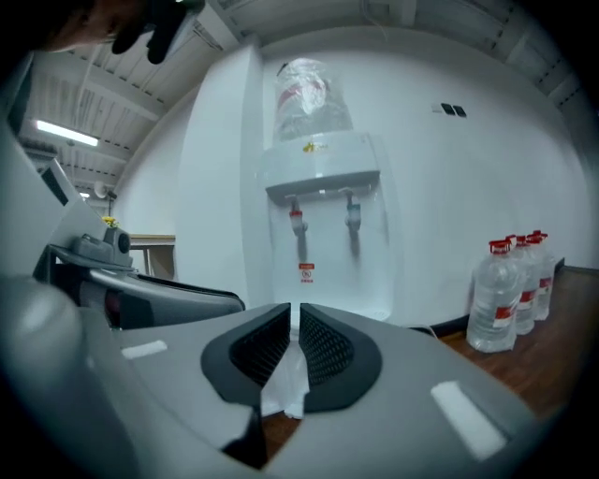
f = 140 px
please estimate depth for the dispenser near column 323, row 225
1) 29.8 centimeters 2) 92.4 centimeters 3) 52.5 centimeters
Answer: 1)
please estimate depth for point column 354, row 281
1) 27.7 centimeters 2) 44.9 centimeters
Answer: 1)
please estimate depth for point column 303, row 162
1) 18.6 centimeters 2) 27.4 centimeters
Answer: 2)
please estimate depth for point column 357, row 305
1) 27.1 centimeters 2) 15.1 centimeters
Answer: 1)
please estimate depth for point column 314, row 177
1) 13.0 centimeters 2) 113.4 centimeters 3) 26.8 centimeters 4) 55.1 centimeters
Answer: 3)
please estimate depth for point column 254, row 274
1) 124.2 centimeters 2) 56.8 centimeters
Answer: 2)
